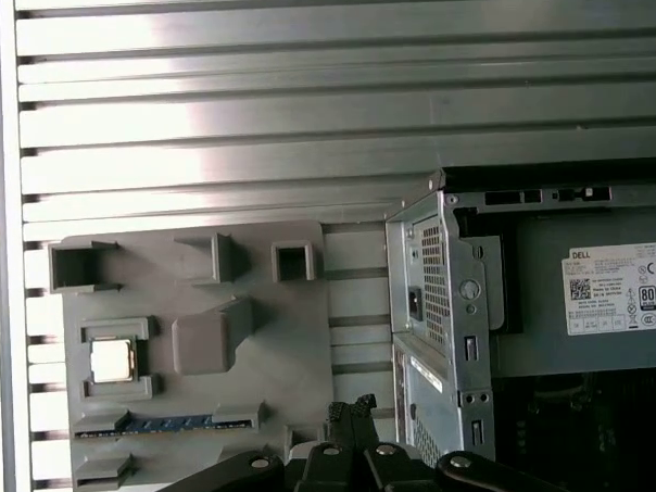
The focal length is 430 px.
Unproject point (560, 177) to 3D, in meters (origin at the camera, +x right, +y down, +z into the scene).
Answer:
(0.109, -0.032, 0.201)

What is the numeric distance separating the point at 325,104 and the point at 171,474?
1.101ft

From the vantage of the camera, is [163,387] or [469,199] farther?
[163,387]

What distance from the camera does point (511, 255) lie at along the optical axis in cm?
20.0

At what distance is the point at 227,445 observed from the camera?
1.146ft

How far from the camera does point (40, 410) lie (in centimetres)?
35.3

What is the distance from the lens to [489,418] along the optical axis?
0.194 meters

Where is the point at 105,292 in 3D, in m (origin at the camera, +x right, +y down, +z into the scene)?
(-0.184, 0.039, 0.352)

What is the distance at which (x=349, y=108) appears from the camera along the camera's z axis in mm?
373

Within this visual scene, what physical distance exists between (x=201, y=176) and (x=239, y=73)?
95 millimetres

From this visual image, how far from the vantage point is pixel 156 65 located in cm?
37.0

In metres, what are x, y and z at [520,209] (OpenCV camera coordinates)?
(0.090, -0.017, 0.202)

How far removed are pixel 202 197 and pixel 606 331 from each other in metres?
0.301

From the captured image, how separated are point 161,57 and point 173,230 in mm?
152

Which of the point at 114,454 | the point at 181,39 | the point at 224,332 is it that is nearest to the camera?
the point at 224,332

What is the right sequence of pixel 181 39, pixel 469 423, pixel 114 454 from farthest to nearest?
pixel 181 39 → pixel 114 454 → pixel 469 423

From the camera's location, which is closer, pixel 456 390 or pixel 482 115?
pixel 456 390

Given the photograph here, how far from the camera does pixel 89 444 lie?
34.6 cm

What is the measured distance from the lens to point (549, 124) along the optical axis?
0.377 m

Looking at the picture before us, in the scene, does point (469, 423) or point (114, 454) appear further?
point (114, 454)

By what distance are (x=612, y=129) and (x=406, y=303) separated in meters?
0.239

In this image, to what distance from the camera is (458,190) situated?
20.1 cm

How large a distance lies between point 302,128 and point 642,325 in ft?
0.908
